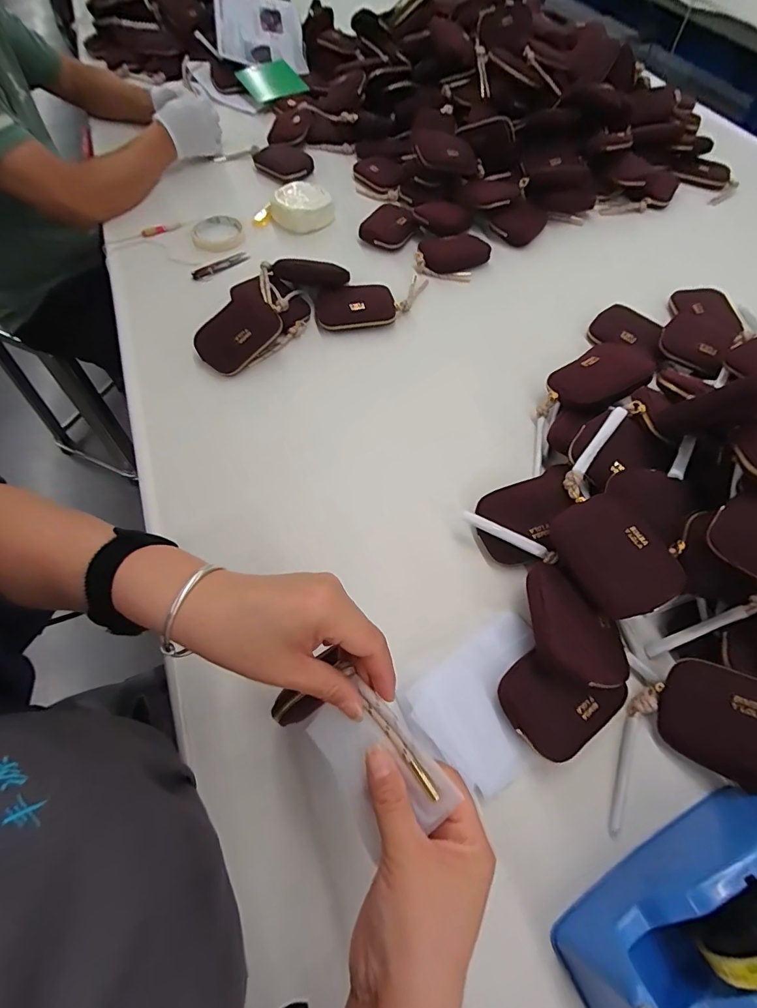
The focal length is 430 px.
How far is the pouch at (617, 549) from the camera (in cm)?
41.5
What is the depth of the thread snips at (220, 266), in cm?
71.6
